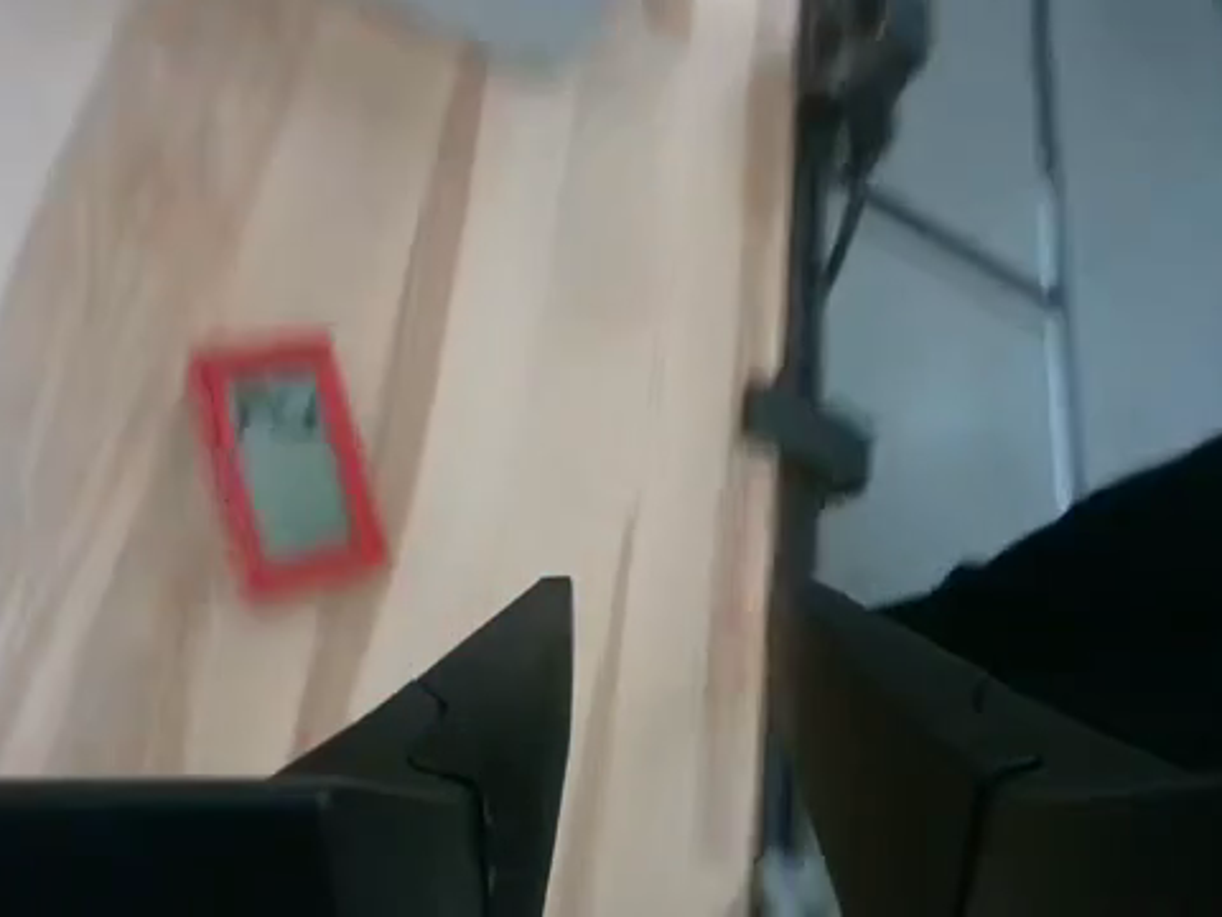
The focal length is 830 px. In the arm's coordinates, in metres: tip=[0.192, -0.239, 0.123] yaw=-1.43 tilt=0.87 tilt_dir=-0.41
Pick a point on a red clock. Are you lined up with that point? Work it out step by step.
Red clock: pixel (263, 383)
Going straight down, the gripper lands at: (385, 693)
Gap right in the image ≈ -0.042 m
Gap up in the image ≈ 0.072 m
Image right, in the arm's axes = (cos(yaw), sin(yaw)) = (cos(-1.43), sin(-1.43)) = (0.140, -0.990)
Image up, in the arm's axes = (-sin(yaw), cos(yaw)) = (0.990, 0.140)
Move = gap right * image right + gap up * image up = -0.042 * (0.140, -0.990) + 0.072 * (0.990, 0.140) = (0.065, 0.052) m
Target = tip + move = (0.192, -0.239) + (0.065, 0.052) = (0.257, -0.187) m
Length of the move = sqrt(0.065^2 + 0.052^2) = 0.083 m
Lined up (within 0.02 m)? 0.083 >= 0.02, so no
